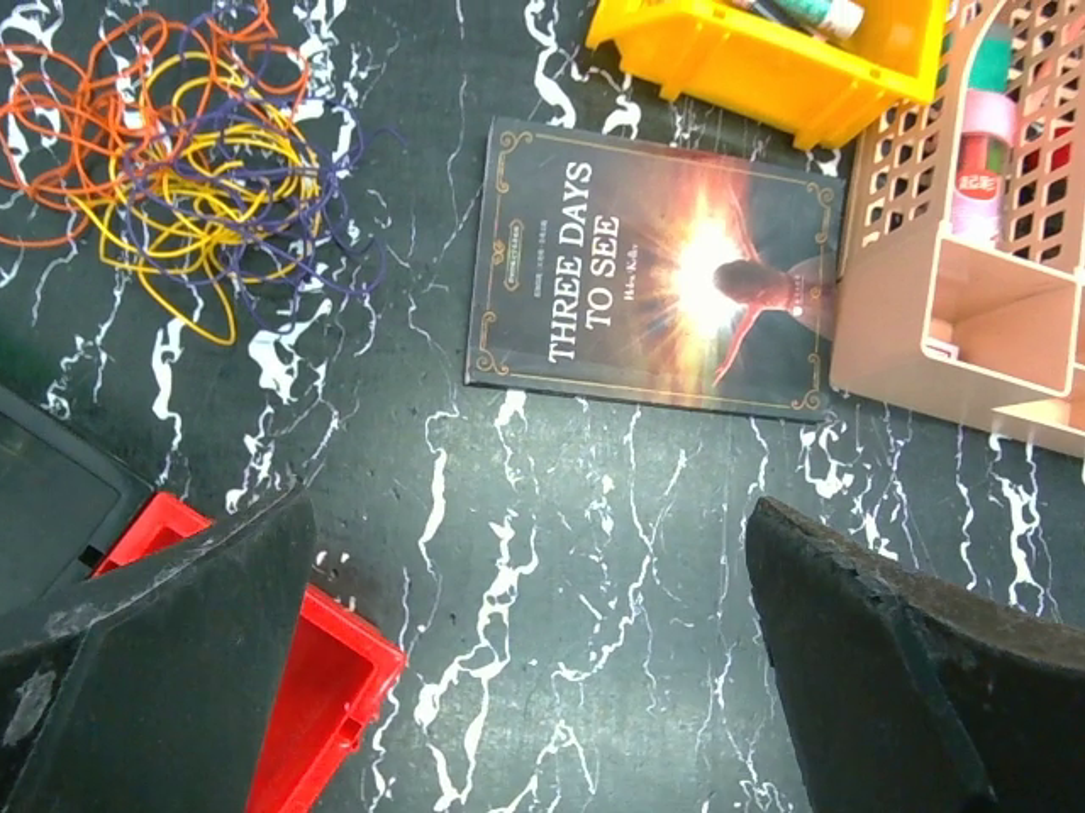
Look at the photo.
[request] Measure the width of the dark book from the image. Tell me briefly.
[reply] Maybe 144 mm.
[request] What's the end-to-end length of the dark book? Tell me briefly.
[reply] About 210 mm.
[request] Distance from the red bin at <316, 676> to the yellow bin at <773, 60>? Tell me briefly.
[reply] Somewhere around 396 mm.
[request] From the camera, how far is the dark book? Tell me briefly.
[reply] Around 411 mm.
